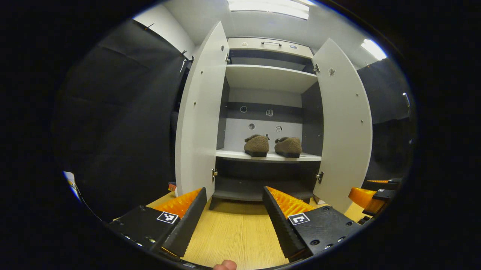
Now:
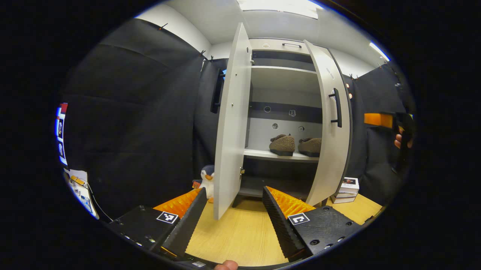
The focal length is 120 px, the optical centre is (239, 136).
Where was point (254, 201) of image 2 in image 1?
[232, 204]
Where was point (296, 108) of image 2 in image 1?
[274, 108]
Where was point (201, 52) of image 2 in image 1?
[182, 52]
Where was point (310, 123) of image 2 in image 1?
[288, 123]
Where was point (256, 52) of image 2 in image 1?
[234, 51]
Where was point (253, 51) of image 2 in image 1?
[230, 50]
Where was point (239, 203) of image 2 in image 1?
[217, 206]
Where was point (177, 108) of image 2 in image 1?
[154, 109]
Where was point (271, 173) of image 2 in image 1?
[248, 174]
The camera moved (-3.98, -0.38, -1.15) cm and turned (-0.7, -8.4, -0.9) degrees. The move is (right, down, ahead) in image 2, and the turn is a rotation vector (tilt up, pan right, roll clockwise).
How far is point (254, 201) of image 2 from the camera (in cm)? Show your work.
In image 1: (232, 204)
Lens distortion: too large to triangulate
Depth ≈ 49.7 cm
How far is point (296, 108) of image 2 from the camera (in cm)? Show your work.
In image 1: (274, 108)
Lens distortion: too large to triangulate
Depth ≈ 65.7 cm
